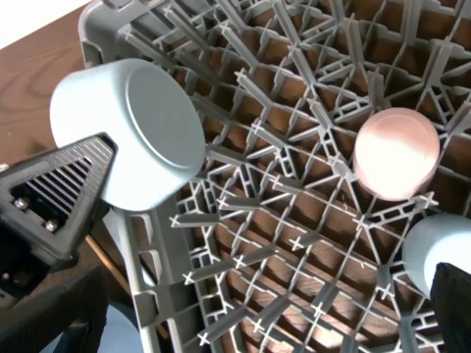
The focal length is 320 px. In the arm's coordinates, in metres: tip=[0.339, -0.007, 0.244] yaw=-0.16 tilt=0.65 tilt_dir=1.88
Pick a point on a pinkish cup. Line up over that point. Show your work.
Pinkish cup: pixel (397, 143)
Going straight down, the gripper lands at: (350, 243)
Offset right in the picture ~ 0.045 m
Offset up in the picture ~ 0.075 m
Picture right, in the arm's axes = (cos(yaw), sin(yaw)) = (cos(-0.16), sin(-0.16)) = (0.987, -0.159)
Picture up, in the arm's axes = (-sin(yaw), cos(yaw)) = (0.159, 0.987)
Move = offset right * picture right + offset up * picture up = 0.045 * (0.987, -0.159) + 0.075 * (0.159, 0.987) = (0.056, 0.067) m
New position = tip + move = (0.339, -0.007) + (0.056, 0.067) = (0.395, 0.060) m
Length of the move = sqrt(0.056**2 + 0.067**2) = 0.087 m
Lined up already (within 0.02 m)? 0.087 >= 0.02, so no
